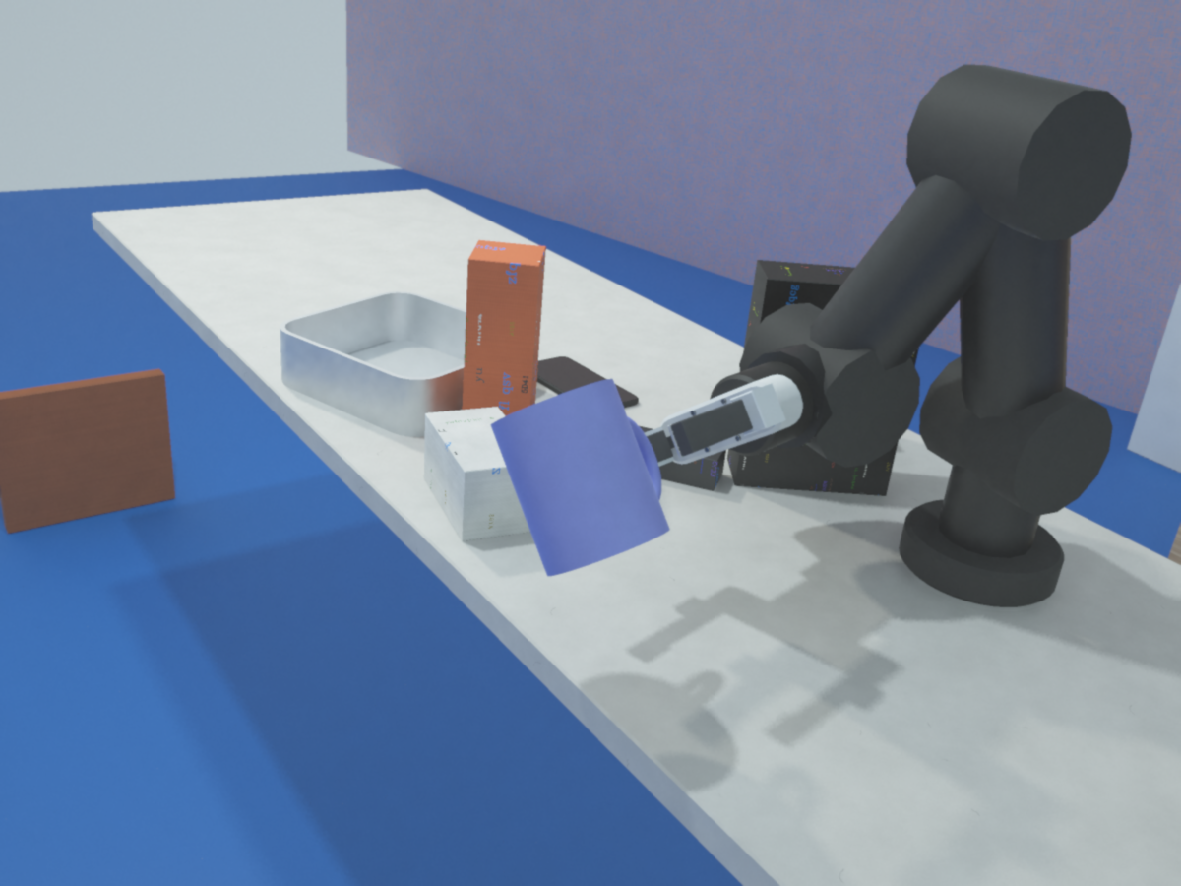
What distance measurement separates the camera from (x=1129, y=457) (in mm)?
3274

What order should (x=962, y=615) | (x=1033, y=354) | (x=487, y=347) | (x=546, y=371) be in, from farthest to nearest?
(x=546, y=371) > (x=487, y=347) > (x=962, y=615) > (x=1033, y=354)

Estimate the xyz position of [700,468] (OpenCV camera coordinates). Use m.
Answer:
(0.111, 0.025, 1.133)

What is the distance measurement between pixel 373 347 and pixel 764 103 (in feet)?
10.501

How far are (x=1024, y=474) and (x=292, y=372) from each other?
78.0cm

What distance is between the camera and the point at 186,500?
259.5 cm

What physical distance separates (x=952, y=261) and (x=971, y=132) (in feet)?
0.320

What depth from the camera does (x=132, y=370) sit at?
323.4 centimetres

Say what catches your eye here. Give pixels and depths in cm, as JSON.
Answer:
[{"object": "box", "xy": [503, 325], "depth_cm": 111.7}]

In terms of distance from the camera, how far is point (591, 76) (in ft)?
15.742

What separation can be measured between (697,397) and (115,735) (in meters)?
1.189

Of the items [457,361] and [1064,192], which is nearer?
[1064,192]

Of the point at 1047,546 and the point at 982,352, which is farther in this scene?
the point at 1047,546

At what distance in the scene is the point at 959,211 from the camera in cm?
84.3

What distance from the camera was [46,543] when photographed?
93.80 inches

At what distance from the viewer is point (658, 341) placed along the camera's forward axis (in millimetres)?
1525

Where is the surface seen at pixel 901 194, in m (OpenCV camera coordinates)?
(1.092, -0.874, 3.955)

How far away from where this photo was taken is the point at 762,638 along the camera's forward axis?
912 mm
